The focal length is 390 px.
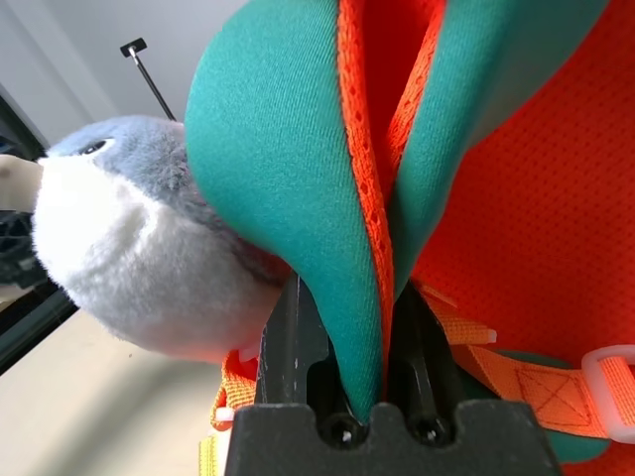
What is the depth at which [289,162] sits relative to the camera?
0.230 ft

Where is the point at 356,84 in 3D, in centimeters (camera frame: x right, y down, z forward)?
(0.8, -2.7, 6.8)

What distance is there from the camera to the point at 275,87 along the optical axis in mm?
69

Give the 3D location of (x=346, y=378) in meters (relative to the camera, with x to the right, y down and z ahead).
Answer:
(0.007, 0.028, 0.079)

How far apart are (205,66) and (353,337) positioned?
59 mm

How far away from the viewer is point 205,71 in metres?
0.074

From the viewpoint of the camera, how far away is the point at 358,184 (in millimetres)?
68

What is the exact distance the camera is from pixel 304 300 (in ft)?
0.294

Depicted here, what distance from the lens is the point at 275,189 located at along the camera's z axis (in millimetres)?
73

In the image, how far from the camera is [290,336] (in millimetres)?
83

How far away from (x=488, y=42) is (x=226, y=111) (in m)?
0.047

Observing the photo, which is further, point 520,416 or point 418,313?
point 418,313

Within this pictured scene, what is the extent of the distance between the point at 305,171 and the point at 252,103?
0.052 ft

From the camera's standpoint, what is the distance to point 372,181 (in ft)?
0.222

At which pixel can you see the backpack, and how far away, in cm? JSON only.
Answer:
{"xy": [288, 150], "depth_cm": 7.0}

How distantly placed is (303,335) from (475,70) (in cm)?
5.9
